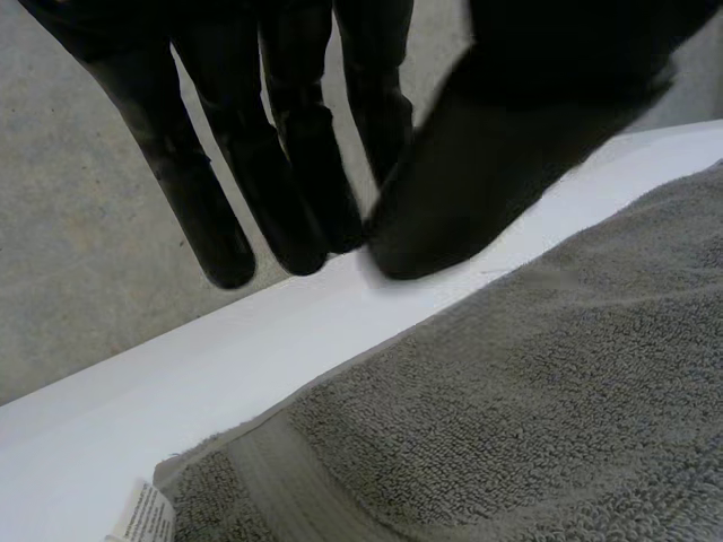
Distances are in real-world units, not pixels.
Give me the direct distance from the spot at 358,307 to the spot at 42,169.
391 mm
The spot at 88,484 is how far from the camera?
332 mm
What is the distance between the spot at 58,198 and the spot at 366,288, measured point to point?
373 mm
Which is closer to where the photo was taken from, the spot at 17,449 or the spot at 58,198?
The spot at 17,449
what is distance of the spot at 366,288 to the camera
536 mm
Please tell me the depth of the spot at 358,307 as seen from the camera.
494 mm
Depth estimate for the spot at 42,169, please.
498 mm
